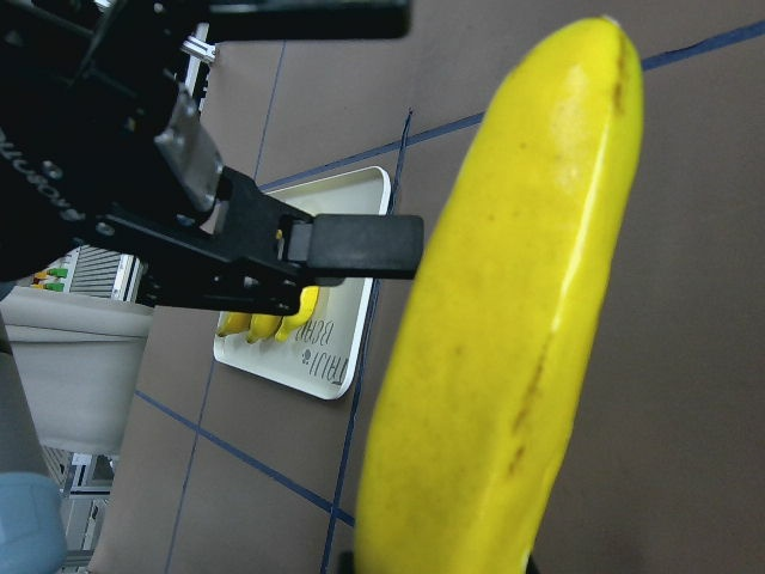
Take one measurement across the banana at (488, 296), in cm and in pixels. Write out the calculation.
True size ≈ 4.0 cm
Endpoints: (416, 279), (596, 323)
Size in the image = √((596 - 416)² + (323 - 279)²) = 185 px
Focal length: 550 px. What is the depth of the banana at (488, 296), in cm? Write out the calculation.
Distance = focal length · true size / size in the image = 550 · 4.0 / 185 = 11.9 cm
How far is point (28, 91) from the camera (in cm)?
14.3
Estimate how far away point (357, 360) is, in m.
0.587
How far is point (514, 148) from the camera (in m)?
0.117
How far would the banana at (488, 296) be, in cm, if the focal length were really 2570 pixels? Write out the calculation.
Distance = focal length · true size / size in the image = 2570 · 4.0 / 185 = 55.6 cm
